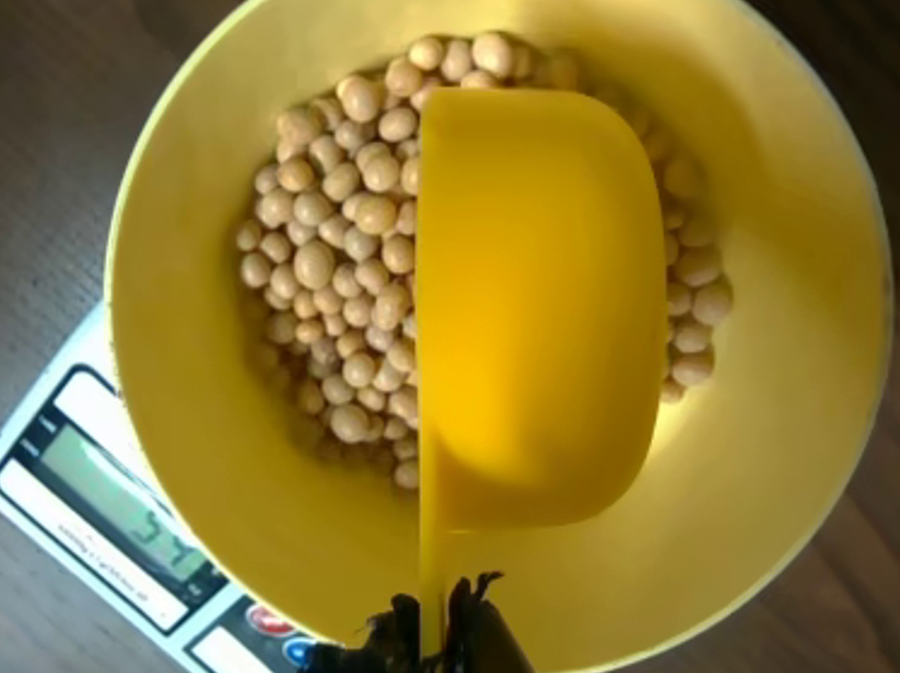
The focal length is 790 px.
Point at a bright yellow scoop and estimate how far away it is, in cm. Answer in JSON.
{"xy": [544, 365], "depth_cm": 9.1}
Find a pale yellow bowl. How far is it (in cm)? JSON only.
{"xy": [623, 582], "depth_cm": 14.3}
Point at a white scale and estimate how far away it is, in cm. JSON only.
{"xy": [66, 476], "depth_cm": 21.1}
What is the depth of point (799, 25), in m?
0.173
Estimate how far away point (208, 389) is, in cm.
14.3
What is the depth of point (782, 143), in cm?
11.3
